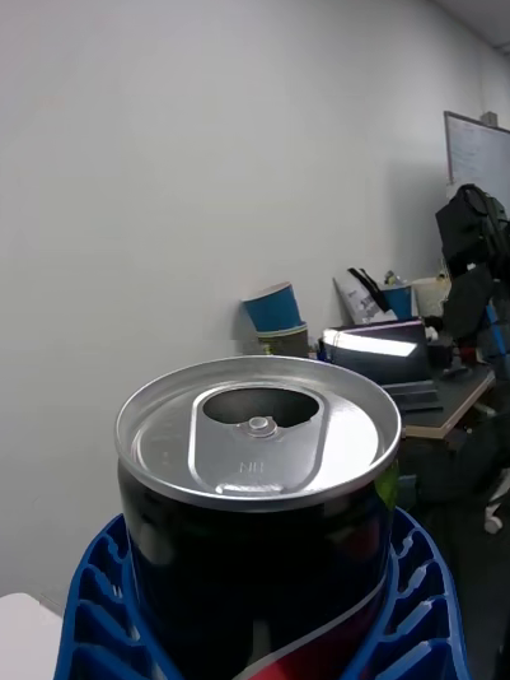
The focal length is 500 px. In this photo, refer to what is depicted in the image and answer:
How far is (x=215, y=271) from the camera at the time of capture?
1.824 metres

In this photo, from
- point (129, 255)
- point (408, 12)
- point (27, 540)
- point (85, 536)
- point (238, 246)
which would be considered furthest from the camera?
point (408, 12)

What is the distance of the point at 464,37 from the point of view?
4.126 meters

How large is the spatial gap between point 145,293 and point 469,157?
256.1cm

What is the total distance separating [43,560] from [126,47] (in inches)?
59.77

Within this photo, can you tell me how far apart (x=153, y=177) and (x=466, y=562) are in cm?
178.7

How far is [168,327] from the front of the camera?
5.405 feet

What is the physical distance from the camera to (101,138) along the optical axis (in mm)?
1467

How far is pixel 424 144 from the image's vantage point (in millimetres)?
3374

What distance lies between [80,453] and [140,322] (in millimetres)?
429

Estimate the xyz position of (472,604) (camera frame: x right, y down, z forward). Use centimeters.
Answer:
(73.0, 88.7, 164.4)

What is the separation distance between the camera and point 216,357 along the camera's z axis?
182.3 cm

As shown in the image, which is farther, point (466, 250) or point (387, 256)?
point (387, 256)

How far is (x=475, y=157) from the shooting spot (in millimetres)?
3258

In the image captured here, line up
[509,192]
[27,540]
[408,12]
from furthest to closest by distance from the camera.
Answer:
[509,192] → [408,12] → [27,540]

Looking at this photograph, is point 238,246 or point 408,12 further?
point 408,12

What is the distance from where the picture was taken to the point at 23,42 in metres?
1.296

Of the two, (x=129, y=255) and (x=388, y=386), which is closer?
(x=129, y=255)

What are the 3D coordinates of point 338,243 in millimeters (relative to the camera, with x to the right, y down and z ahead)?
(420, -480, 2499)

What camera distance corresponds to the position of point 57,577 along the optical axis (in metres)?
1.335

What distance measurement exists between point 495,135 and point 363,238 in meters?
1.719

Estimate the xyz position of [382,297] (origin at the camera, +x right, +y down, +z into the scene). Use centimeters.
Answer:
(64.8, -21.7, 254.3)

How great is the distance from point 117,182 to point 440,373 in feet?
4.141
